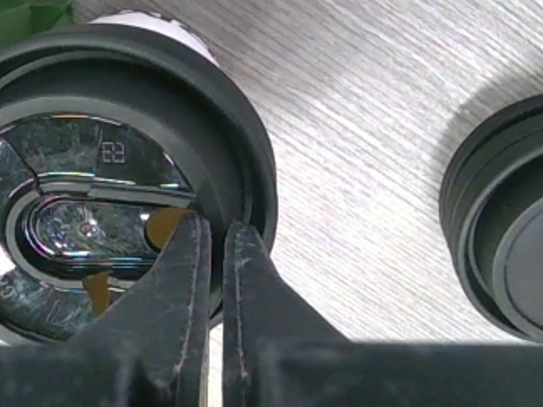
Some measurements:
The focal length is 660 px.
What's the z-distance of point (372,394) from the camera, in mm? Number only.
33

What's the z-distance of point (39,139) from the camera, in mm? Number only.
137

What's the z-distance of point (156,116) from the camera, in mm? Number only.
133

